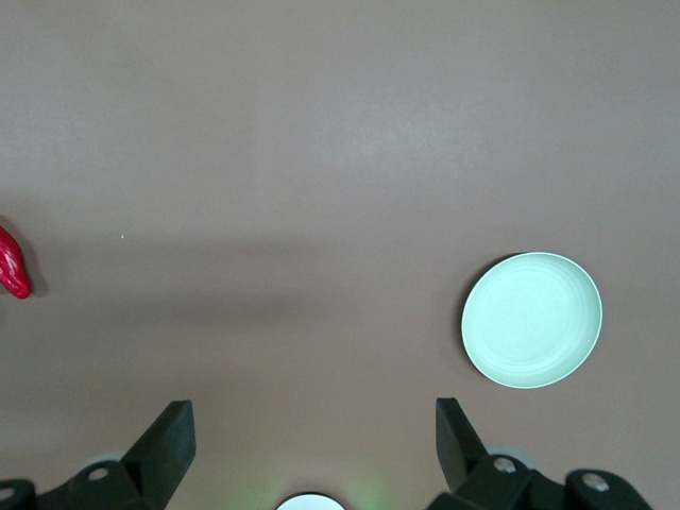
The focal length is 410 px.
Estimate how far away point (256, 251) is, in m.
0.63
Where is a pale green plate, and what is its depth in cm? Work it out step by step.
Location: (532, 313)
Edge pixels: (481, 371), (583, 269)
Apparent span = √((583 − 481)² + (371 − 269)²) = 144 px
Physical span ≈ 22.5 cm
Depth = focal length × physical span / apparent span = 410 × 22.5 / 144 = 64.1 cm
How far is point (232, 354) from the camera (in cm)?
66.4
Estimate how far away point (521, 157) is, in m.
0.61
